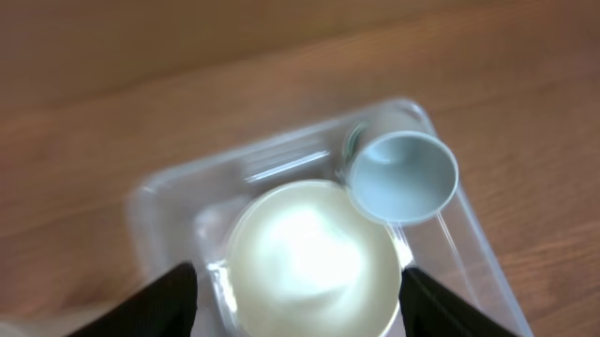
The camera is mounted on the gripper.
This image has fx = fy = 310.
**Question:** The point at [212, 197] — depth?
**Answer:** approx. 37.5 cm

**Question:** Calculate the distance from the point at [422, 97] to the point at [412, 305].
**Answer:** approx. 41.5 cm

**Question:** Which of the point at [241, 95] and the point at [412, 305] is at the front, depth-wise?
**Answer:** the point at [412, 305]

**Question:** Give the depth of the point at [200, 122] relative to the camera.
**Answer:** approx. 42.0 cm

